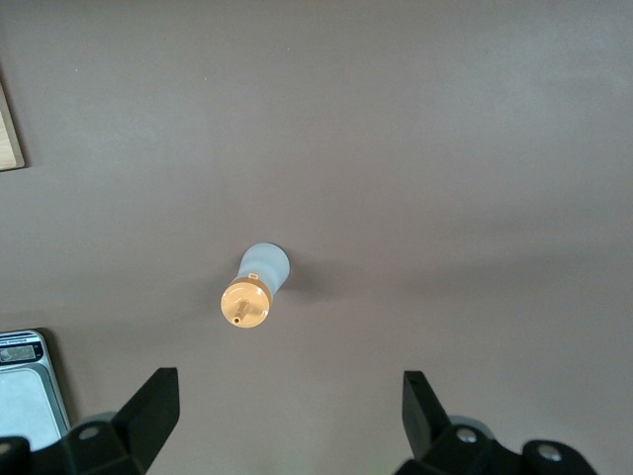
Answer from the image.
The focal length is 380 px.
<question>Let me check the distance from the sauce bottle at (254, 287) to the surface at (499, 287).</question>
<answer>0.380 metres</answer>
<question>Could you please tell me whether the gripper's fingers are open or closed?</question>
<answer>The gripper's fingers are spread open.</answer>
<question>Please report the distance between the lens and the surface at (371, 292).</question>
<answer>0.577 metres</answer>
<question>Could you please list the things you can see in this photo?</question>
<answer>Bottle, digital scale, wooden board edge, black gripper fingers</answer>
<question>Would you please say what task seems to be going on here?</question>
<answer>The gripper may be about to pick up the bottle, though it isn't holding anything between its fingers yet.</answer>
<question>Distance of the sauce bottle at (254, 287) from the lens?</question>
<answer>0.408 metres</answer>
